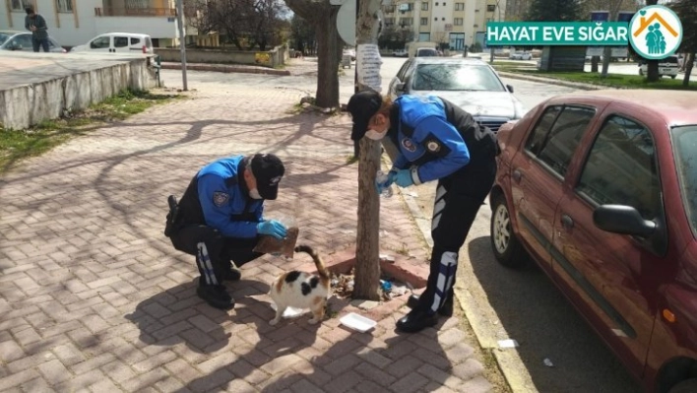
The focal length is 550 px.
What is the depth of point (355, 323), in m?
3.544
